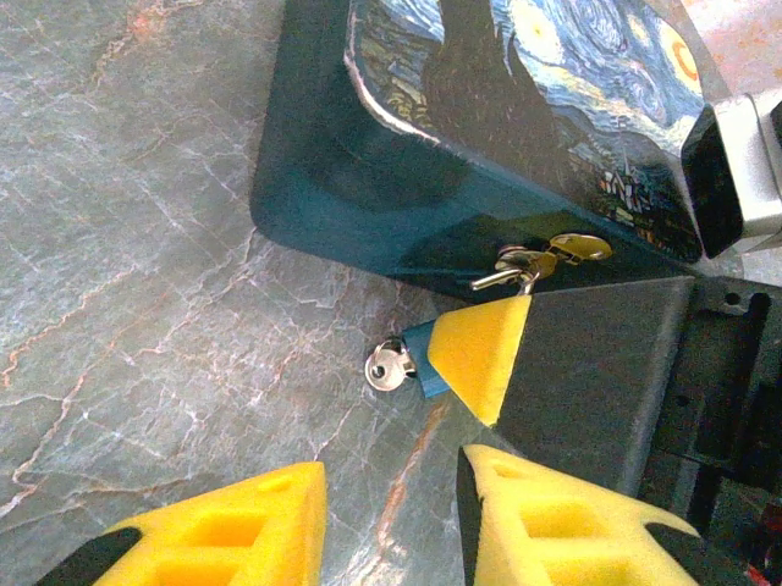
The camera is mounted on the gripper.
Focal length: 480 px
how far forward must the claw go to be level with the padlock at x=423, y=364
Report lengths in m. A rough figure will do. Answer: 0.07 meters
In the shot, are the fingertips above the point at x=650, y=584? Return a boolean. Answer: True
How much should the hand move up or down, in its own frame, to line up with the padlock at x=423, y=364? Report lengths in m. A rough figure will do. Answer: Down by 0.02 meters
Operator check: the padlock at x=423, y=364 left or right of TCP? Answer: Right
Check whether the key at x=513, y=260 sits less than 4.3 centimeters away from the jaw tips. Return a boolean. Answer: False
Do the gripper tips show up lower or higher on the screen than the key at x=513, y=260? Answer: Lower
